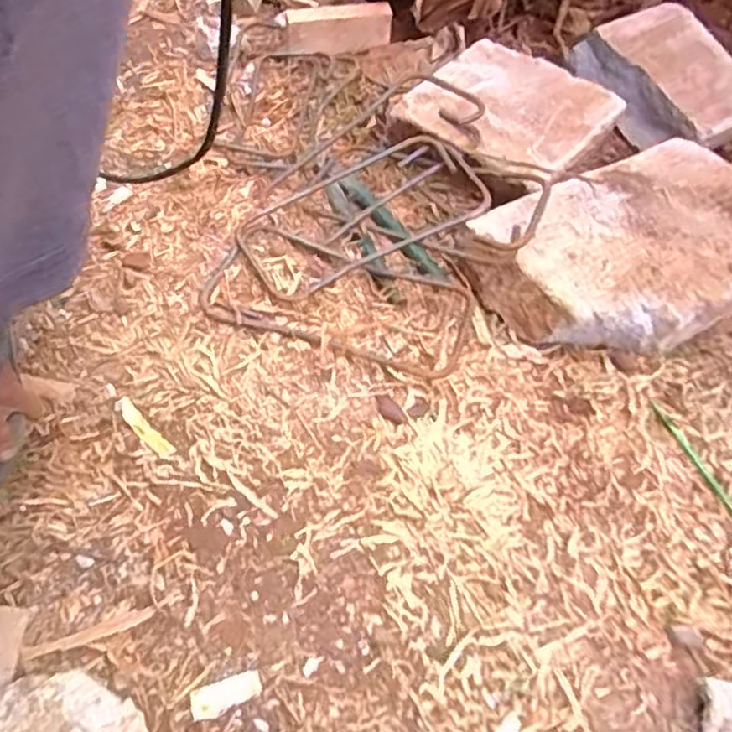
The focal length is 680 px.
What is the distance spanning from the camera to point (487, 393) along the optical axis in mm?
668

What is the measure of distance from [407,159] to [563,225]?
180 mm

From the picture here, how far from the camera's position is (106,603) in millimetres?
463

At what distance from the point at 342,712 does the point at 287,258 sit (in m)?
0.406

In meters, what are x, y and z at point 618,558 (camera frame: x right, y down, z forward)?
(0.190, 0.142, 0.606)

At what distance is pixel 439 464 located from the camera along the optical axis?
1.990 ft

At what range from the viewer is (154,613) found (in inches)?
18.36

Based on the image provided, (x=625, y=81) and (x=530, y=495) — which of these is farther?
(x=625, y=81)

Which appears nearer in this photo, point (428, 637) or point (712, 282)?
point (428, 637)

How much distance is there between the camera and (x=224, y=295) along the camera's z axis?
656 millimetres

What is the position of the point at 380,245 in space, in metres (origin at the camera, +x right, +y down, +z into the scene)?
(0.013, -0.138, 0.756)

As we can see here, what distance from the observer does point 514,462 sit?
0.632m

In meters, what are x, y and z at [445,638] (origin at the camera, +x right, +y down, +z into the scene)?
(0.049, 0.182, 0.523)

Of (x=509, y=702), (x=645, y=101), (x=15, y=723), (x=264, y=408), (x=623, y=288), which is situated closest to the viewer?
(x=15, y=723)

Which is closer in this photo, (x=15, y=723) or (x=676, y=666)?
(x=15, y=723)

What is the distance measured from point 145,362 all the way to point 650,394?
0.472 metres

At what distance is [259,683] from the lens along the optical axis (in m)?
0.463

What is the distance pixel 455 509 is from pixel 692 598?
0.599 ft

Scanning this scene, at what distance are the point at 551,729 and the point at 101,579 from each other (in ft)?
1.021

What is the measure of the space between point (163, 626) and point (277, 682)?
8.1 centimetres

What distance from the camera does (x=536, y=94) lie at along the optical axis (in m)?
0.810

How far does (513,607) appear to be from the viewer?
55.0 cm

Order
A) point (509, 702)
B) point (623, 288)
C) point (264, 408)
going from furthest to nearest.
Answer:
point (623, 288), point (264, 408), point (509, 702)
